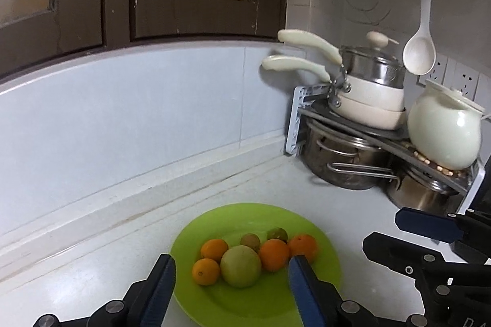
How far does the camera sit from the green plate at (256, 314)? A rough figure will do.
253 mm.
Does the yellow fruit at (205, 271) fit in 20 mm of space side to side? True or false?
False.
